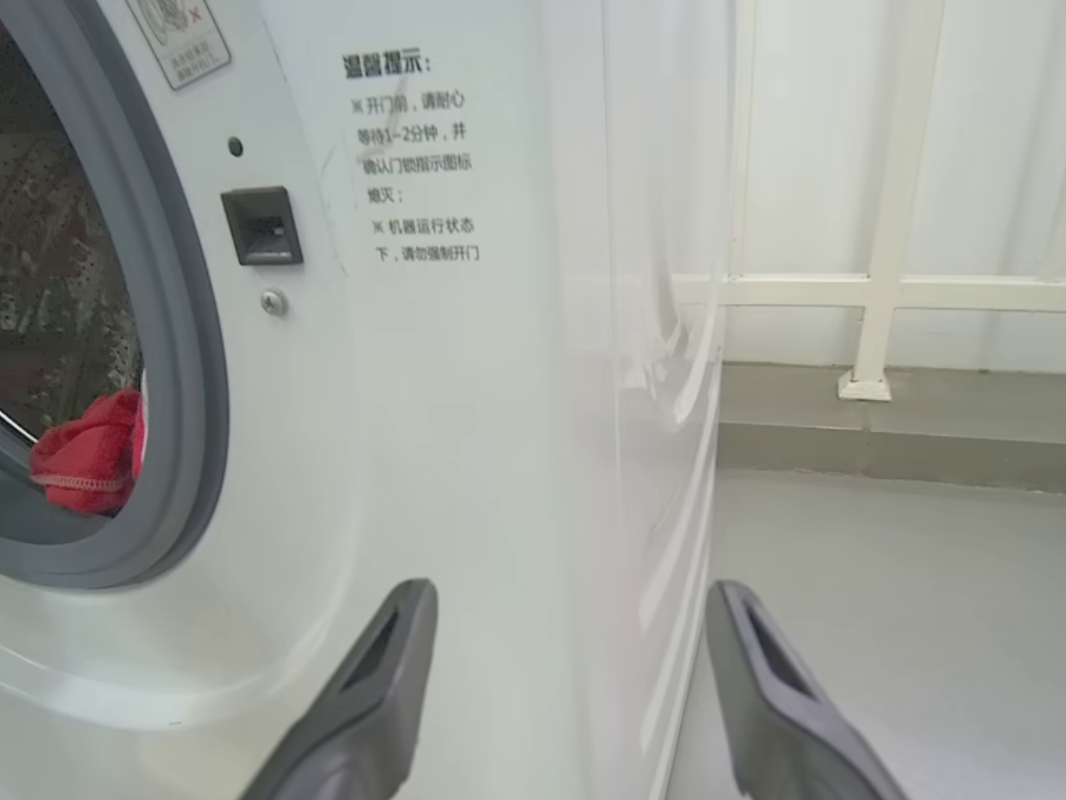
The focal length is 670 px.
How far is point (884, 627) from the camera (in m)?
0.698
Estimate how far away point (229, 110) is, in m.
0.179
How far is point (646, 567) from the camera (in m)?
0.304
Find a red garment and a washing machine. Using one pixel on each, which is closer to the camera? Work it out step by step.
Red garment: pixel (89, 450), depth ≈ 37.0 cm
Washing machine: pixel (331, 214), depth ≈ 16.5 cm
Depths: 16.5 < 37.0
Answer: washing machine
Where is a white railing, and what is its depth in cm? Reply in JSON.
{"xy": [886, 290], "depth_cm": 90.4}
